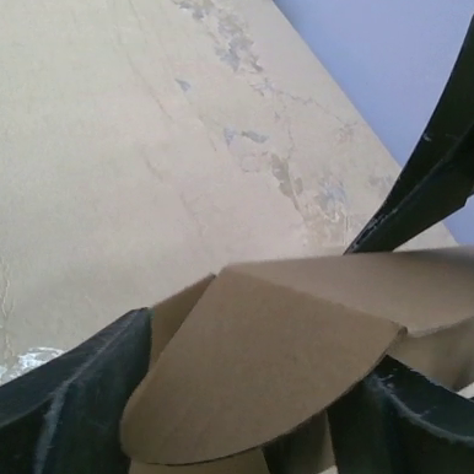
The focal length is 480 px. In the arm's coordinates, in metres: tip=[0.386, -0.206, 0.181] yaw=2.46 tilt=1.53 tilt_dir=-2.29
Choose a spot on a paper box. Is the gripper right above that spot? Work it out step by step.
Paper box: at (265, 343)
Spot straight below the gripper: (63, 452)
Offset right in the picture ≈ -0.009 m, after correcting for the viewing angle (in raw pixels, the point is right of the landing spot)
Offset up in the picture ≈ -0.023 m, after correcting for the viewing angle (in raw pixels, the point is above the landing spot)
Picture right, in the arm's axes = (cos(yaw), sin(yaw)) = (cos(2.46), sin(2.46)) = (-0.777, 0.630)
Picture up, in the arm's axes = (-sin(yaw), cos(yaw)) = (-0.630, -0.777)
Move = offset right * picture right + offset up * picture up = -0.009 * (-0.777, 0.630) + (-0.023) * (-0.630, -0.777) = (0.021, 0.012) m
Goal = tip + move = (0.386, -0.206) + (0.021, 0.012) = (0.407, -0.194) m
Length of the move = sqrt(0.021^2 + 0.012^2) = 0.024 m
Lined up (within 0.02 m)? 0.024 >= 0.02, so no
